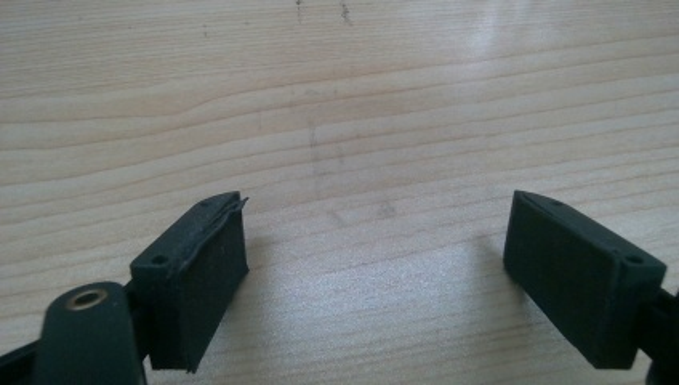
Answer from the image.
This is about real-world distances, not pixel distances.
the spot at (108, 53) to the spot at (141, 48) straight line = 1.5 cm.
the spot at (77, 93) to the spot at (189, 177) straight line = 6.8 cm.
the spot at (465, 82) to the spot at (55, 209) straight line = 16.0 cm.
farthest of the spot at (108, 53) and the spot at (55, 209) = The spot at (108, 53).
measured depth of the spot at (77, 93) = 14.3 cm.
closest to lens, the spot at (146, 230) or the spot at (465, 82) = The spot at (146, 230).
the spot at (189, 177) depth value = 12.4 cm.
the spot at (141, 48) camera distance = 15.4 cm.
